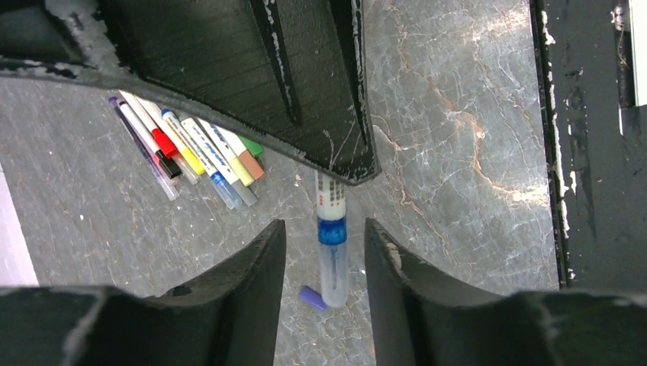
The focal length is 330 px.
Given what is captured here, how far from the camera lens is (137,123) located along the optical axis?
1.198 ft

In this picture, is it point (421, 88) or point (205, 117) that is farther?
point (421, 88)

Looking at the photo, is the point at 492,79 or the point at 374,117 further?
the point at 374,117

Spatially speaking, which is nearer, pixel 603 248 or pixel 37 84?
pixel 603 248

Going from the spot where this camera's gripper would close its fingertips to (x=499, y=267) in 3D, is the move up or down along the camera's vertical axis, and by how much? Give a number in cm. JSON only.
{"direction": "down", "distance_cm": 5.1}

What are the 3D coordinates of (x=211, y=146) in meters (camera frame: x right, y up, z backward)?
(-0.122, 0.039, -0.343)

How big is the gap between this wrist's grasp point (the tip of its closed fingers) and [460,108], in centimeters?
17.4

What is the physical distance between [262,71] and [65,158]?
1.595 feet

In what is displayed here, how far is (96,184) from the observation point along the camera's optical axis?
1.406 ft

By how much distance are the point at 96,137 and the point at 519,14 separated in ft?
1.542

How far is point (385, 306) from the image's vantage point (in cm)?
8.6

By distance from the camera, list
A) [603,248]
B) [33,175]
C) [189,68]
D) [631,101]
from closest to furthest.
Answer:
[189,68], [631,101], [603,248], [33,175]

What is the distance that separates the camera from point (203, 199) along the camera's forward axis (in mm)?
370

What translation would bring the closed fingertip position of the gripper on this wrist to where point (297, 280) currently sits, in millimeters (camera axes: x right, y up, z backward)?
(-31, -83, -197)

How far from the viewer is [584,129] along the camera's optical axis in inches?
9.27

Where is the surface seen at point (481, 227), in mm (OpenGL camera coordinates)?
(127, -36, -272)

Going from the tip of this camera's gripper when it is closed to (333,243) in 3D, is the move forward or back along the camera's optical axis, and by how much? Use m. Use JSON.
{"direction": "back", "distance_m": 0.022}

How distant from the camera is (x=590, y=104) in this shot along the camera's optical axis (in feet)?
0.759

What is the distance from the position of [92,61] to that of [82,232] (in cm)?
50.0

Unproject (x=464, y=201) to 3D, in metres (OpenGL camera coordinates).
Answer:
(0.113, -0.015, -0.274)

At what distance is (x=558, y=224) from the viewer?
0.252m

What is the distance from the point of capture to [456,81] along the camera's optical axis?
259mm

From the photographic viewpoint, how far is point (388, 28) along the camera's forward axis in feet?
0.882

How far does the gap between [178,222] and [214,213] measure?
0.057 metres

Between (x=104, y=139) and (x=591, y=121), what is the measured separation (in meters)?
0.498

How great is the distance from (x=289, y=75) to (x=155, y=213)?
37.3 cm

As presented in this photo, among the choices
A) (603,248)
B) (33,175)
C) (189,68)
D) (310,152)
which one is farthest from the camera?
(33,175)
